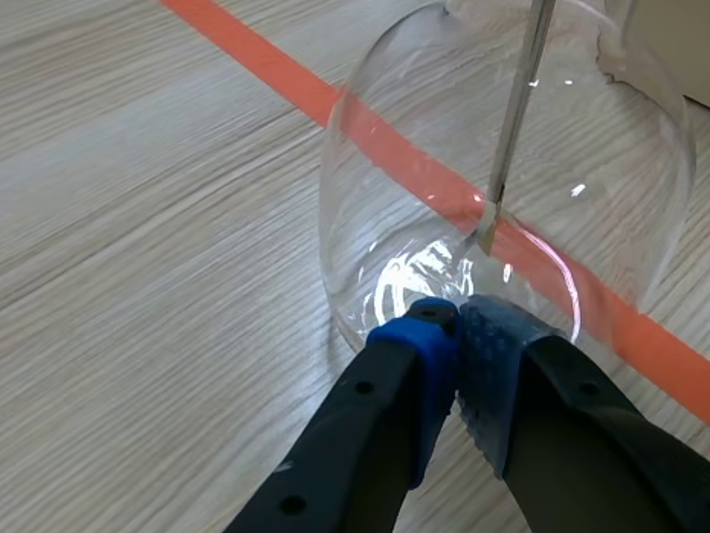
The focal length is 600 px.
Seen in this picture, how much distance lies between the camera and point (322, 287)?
0.201 meters

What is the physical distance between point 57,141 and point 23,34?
82 millimetres

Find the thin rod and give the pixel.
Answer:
(515, 106)

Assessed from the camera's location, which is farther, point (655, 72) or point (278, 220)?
point (655, 72)

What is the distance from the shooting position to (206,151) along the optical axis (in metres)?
0.243

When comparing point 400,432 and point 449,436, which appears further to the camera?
point 449,436

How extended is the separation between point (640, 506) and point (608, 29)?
8.2cm

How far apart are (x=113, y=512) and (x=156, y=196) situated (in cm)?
11.4

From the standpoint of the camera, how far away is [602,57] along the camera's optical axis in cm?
11.3

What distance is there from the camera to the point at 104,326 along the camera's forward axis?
19.5cm

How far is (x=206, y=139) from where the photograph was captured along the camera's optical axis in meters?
0.247

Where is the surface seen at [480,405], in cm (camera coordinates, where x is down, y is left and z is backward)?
(2.7, -2.4, -11.4)

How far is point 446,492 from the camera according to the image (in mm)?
158

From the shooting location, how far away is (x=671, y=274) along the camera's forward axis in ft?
0.656

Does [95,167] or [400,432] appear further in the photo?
[95,167]

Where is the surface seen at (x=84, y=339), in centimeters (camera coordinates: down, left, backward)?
(2.3, 8.3, -19.2)

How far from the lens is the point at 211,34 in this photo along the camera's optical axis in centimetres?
29.3

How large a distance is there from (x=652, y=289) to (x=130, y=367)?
0.560 feet
